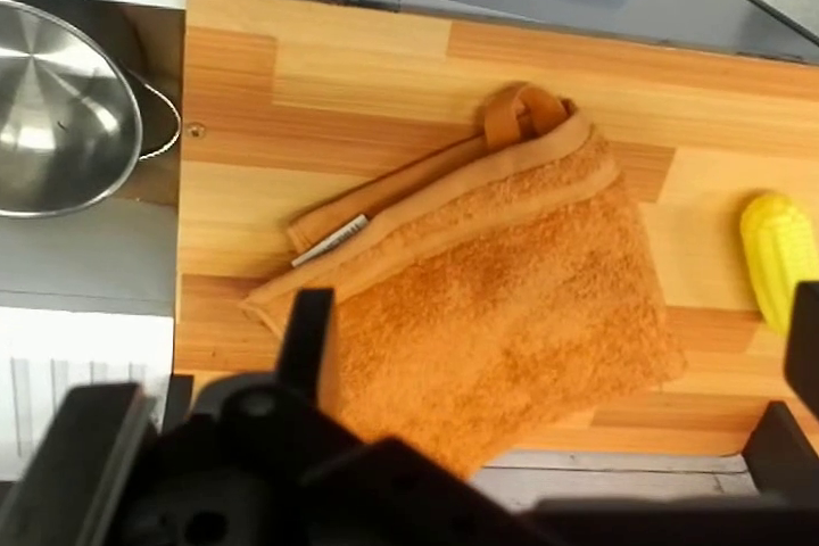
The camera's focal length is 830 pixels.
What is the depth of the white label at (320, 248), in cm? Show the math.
Physical size ≈ 4.1 cm
Endpoints: (294, 266), (368, 217)
Apparent size = √((368 − 294)² + (266 − 217)²) = 89 px
Distance from the camera = focal length × physical size / apparent size = 830 × 4.1 / 89 = 38.2 cm
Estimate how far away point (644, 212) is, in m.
0.412
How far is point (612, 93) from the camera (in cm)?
37.2
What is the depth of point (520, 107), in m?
0.363
